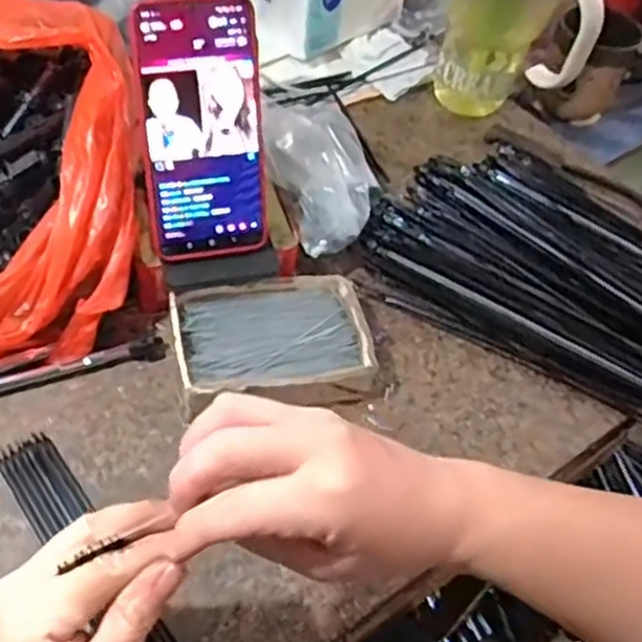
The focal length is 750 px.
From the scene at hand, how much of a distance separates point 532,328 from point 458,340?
53 millimetres

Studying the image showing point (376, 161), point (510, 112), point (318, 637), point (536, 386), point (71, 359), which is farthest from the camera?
point (510, 112)

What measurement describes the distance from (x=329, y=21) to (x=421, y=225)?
253 mm

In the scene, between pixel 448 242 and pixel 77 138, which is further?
pixel 448 242

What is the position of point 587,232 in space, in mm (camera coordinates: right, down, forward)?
(216, -73, 628)

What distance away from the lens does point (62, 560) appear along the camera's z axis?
11.62 inches

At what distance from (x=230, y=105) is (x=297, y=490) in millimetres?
282

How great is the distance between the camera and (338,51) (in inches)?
29.66

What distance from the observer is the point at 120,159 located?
0.481 m

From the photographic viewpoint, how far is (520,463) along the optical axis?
20.16 inches

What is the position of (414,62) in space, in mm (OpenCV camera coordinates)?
(96, -267, 769)

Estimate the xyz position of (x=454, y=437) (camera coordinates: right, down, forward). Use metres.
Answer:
(0.088, 0.078, 0.518)

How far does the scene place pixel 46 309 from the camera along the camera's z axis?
0.460m

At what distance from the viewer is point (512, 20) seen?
67.6cm

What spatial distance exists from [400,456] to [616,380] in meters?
0.296

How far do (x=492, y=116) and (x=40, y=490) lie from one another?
1.791 feet

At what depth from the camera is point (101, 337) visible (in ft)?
1.638

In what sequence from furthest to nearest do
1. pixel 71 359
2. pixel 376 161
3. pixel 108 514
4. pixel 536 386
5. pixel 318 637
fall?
pixel 376 161 > pixel 536 386 > pixel 71 359 > pixel 318 637 > pixel 108 514

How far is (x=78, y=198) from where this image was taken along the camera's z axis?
1.482ft

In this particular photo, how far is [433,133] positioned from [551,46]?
20.6 cm

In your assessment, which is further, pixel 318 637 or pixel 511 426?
pixel 511 426

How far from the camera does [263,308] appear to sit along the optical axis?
527mm

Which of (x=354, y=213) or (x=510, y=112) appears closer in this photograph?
(x=354, y=213)
